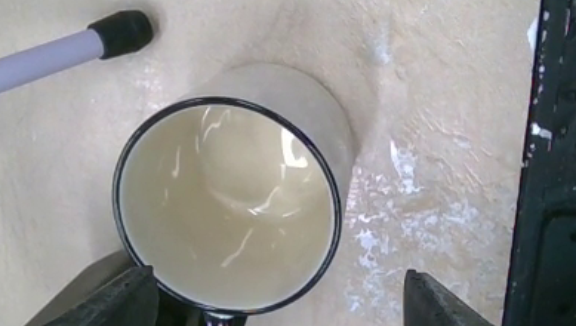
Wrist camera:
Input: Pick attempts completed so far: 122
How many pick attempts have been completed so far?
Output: 122 pick attempts
Input: what is distance of the surface at (505, 144) to the camera
Tell me briefly.
Output: Approximately 29.7 centimetres.
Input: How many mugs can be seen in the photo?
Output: There is one mug.
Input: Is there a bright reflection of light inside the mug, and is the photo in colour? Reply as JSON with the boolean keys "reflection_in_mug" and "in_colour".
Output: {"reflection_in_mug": true, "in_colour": true}
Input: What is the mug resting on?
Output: The mug is resting on a pale, worn surface with whitish marks.
